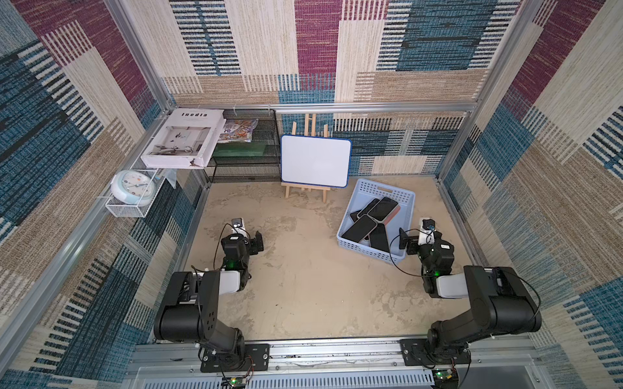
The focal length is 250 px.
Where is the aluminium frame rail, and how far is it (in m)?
(364, 364), 0.738 m
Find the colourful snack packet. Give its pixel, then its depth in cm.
(240, 131), 85.8 cm
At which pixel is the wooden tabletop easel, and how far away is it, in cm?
(324, 189), 109.0 cm
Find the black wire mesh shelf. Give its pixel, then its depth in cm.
(258, 160), 117.0 cm
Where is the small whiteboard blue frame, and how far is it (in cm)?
(323, 155), 139.2 cm
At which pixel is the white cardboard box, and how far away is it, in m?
(188, 137), 0.766 m
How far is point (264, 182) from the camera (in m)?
1.22
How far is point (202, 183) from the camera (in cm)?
123.5
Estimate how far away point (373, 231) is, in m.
1.00
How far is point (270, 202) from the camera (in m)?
1.15
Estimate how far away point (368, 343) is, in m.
0.78
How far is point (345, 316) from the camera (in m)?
0.82
